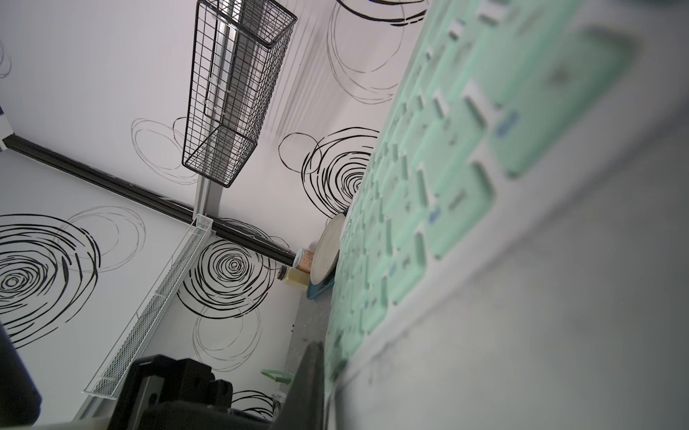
(1) depth from camera for the spot at column 276, row 229
Use meters. Digits only.
Solution: 0.873
(2) Please tell me the depth of the spot at column 345, row 199 as seen from the camera. Use meters. Digits only.
Solution: 0.712
(3) The spot at column 402, row 30 farther than the spot at column 371, row 380 by? Use meters. Digits only.
Solution: 0.340
(4) I need to know which is nearer the camera, the spot at column 252, row 77 or the spot at column 168, row 220.
Solution: spot at column 252, row 77
